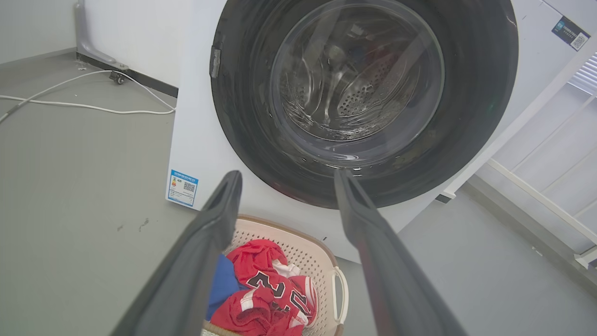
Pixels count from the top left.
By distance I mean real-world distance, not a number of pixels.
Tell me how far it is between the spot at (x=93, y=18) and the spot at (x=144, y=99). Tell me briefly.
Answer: Roughly 377 mm in a straight line.
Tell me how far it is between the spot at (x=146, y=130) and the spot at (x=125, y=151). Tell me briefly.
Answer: Roughly 137 mm in a straight line.
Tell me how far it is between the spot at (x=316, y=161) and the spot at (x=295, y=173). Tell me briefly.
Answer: Roughly 51 mm in a straight line.
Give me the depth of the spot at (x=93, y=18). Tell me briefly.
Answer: Roughly 885 mm from the viewpoint.
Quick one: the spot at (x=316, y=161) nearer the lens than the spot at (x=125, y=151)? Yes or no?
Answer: yes
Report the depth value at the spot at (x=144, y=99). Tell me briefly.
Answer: It's about 974 mm away.
